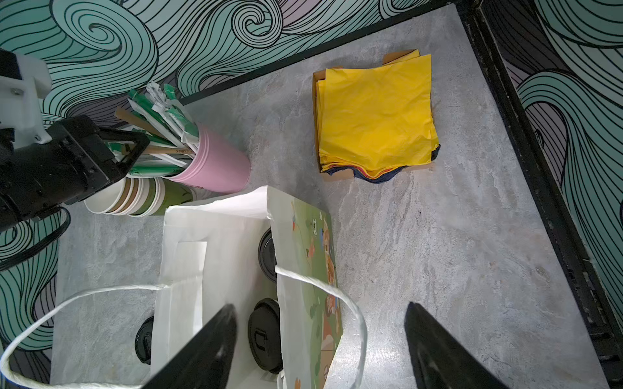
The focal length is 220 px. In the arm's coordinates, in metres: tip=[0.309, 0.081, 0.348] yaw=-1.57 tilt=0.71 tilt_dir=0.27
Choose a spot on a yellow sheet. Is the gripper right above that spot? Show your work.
Yellow sheet: pixel (377, 133)
Spot straight below the gripper: (357, 258)
Offset right in the picture ≈ 0.049 m
Offset up in the picture ≈ 0.217 m
Picture right, in the arm's axes = (cos(yaw), sin(yaw)) = (cos(-1.57), sin(-1.57)) = (0.001, -1.000)
Picture up, in the arm's axes = (-sin(yaw), cos(yaw)) = (1.000, 0.001)
Move = offset right × picture right + offset up × picture up = 0.049 × (0.001, -1.000) + 0.217 × (1.000, 0.001) = (0.217, -0.049) m
Goal = tip + move = (0.309, 0.081) + (0.217, -0.049) = (0.526, 0.032) m
Distance to move = √(0.217² + (-0.049)²) = 0.222 m
Lined up (within 0.02 m)? 0.222 ≥ 0.02, so no
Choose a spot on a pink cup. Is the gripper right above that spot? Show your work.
Pink cup: pixel (219, 169)
Spot straight below the gripper: (357, 258)
Offset right in the picture ≈ -0.247 m
Offset up in the picture ≈ 0.156 m
Picture right, in the arm's axes = (cos(yaw), sin(yaw)) = (cos(-1.57), sin(-1.57)) = (0.001, -1.000)
Picture up, in the arm's axes = (-sin(yaw), cos(yaw)) = (1.000, 0.001)
Move = offset right × picture right + offset up × picture up = -0.247 × (0.001, -1.000) + 0.156 × (1.000, 0.001) = (0.156, 0.247) m
Goal = tip + move = (0.309, 0.081) + (0.156, 0.247) = (0.465, 0.328) m
Distance to move = √(0.156² + 0.247²) = 0.292 m
Lined up (within 0.02 m)? 0.292 ≥ 0.02, so no
